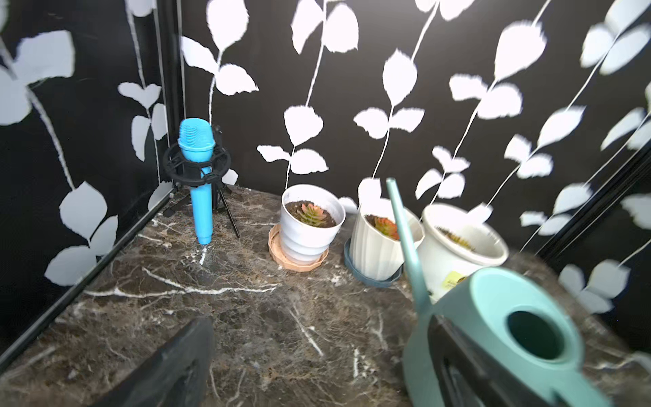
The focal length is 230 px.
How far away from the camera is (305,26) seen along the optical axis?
1.574 ft

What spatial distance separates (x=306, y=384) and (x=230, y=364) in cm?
10.7

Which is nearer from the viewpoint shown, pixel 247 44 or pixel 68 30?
pixel 68 30

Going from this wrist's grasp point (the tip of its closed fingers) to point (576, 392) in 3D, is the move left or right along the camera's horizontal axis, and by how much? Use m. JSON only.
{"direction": "right", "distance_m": 0.192}

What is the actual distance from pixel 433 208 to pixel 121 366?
591 mm

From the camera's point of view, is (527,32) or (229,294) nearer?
(229,294)

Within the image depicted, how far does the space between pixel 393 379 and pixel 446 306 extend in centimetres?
19.1

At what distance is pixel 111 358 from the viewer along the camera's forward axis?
0.28 m

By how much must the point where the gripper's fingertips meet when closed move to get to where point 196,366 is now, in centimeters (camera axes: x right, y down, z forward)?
(-4.5, 0.8, -1.1)

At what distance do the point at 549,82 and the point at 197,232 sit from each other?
845 mm

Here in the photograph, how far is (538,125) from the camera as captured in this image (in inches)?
23.14

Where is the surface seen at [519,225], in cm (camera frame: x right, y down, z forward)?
(65.5, 8.7, 74.8)

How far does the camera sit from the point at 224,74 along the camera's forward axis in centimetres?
52.4

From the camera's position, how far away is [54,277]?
344 mm

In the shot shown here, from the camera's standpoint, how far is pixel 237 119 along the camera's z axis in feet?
1.89

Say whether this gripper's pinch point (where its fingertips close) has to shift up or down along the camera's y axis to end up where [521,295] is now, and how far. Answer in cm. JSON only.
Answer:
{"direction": "down", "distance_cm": 3.8}

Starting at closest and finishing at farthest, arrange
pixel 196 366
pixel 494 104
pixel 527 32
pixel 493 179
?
pixel 196 366
pixel 527 32
pixel 494 104
pixel 493 179

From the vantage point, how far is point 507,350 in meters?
0.19

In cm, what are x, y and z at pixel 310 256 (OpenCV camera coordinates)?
(-1.8, 10.8, 44.8)

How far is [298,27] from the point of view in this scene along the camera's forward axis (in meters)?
0.48

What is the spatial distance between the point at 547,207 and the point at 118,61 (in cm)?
112.9

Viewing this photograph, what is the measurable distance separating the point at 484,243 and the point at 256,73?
62.6cm

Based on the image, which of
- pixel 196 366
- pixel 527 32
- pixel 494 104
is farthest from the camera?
pixel 494 104

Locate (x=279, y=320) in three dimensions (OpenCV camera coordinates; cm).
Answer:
(-6.6, 19.1, 37.7)

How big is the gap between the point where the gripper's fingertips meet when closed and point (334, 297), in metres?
0.37

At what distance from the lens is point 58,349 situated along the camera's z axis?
27.9 cm
